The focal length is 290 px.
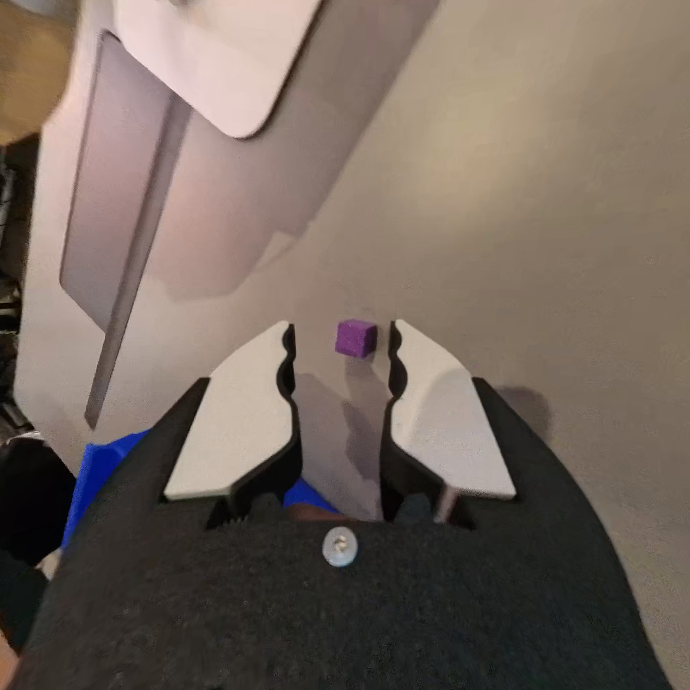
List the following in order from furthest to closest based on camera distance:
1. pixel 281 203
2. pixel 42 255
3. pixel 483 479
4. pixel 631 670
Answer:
pixel 42 255 → pixel 281 203 → pixel 483 479 → pixel 631 670

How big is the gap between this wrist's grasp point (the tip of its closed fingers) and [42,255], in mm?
419

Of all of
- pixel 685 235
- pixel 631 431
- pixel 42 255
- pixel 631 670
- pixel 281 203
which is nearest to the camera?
pixel 631 670

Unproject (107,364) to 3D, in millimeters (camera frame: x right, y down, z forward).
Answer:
(-275, 22, 336)

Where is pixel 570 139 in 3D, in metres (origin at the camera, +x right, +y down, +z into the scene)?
(0.109, -0.099, 0.140)

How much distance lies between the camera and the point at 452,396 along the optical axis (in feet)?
0.279

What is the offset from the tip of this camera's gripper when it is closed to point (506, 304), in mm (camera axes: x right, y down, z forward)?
(93, -13, 22)

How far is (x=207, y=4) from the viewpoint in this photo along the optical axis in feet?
0.637

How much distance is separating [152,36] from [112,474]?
1.027 feet

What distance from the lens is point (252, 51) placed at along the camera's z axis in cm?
18.9

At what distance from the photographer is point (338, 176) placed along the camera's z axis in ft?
0.615

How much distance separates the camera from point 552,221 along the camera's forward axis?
14.9cm

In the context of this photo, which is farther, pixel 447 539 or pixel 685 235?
pixel 685 235

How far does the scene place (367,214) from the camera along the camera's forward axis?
0.608 feet

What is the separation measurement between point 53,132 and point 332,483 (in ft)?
1.420

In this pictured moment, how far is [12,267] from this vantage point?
1.832 meters

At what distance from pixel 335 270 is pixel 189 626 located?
0.610ft

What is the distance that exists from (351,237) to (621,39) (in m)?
0.147

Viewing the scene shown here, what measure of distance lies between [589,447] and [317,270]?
0.649 feet

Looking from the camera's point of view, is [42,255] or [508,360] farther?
[42,255]

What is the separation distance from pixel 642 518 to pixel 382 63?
11.53 inches

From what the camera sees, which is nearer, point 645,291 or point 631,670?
point 631,670

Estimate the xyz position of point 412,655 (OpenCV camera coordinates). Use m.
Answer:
(0.009, 0.041, 0.038)

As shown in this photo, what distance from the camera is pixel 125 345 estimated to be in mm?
315

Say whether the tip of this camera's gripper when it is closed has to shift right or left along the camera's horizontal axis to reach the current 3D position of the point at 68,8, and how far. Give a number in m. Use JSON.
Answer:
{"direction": "left", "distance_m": 0.091}

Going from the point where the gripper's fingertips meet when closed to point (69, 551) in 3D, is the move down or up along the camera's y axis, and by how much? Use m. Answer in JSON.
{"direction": "down", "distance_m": 0.046}

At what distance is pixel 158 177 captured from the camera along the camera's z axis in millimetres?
247
